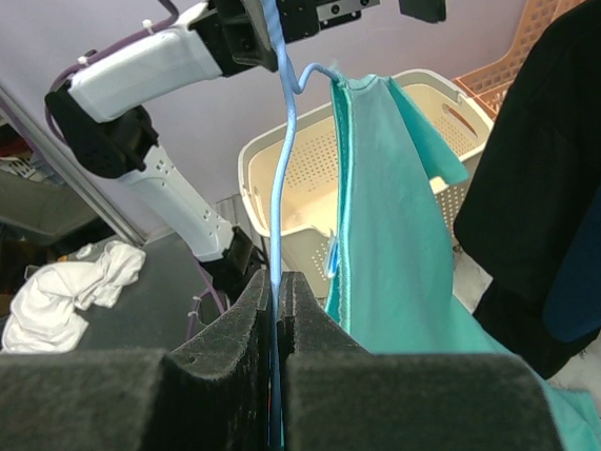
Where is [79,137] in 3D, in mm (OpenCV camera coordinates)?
(-256, -102, 474)

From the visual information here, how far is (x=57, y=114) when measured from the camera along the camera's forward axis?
452 mm

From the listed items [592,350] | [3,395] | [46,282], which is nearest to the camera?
[3,395]

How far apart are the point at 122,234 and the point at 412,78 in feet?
2.28

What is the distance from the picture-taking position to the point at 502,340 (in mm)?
556

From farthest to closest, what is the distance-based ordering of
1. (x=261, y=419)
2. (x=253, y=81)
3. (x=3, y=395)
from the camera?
(x=253, y=81) > (x=261, y=419) > (x=3, y=395)

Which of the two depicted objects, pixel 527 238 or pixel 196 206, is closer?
pixel 527 238

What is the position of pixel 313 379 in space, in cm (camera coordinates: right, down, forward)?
(0.1, 1.2, 3.3)

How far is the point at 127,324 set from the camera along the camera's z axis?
2.702ft

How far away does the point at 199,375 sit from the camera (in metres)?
0.04

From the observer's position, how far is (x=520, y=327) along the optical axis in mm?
545

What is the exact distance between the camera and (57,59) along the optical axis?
66.9 cm

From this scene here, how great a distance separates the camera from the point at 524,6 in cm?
77.8

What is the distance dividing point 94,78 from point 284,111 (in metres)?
0.47

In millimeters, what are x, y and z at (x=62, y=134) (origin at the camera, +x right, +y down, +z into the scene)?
(-275, -105, 472)

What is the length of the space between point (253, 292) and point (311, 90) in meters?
0.78

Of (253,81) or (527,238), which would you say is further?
(253,81)

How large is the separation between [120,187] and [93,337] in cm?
31.4

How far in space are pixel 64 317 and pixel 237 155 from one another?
1.646ft

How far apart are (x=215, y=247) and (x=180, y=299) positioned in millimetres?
237

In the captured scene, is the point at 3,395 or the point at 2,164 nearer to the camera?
the point at 3,395

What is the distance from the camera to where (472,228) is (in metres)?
0.41

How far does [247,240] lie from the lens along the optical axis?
27.91 inches
